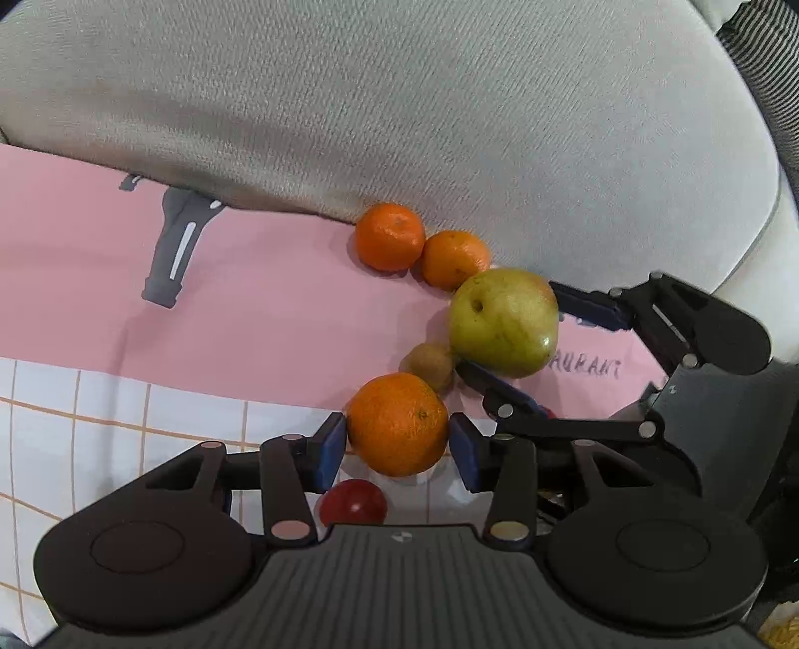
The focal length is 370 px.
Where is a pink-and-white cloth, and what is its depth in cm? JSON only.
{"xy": [249, 318], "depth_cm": 17.2}
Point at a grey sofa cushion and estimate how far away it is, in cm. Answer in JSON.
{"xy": [449, 109], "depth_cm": 17.7}
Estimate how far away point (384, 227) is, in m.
0.207
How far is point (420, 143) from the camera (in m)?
0.193
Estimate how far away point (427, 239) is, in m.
0.227
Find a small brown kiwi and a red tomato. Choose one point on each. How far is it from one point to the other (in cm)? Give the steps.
Small brown kiwi: pixel (430, 364), depth ≈ 18.8 cm
Red tomato: pixel (354, 502), depth ≈ 14.8 cm
Offset in the image plane ≈ 6.7 cm
Depth offset = 18.8 − 14.8 = 4.0 cm
Distance = √(offset in the image plane² + depth offset²) = √(6.7² + 4.0²) = 7.8 cm
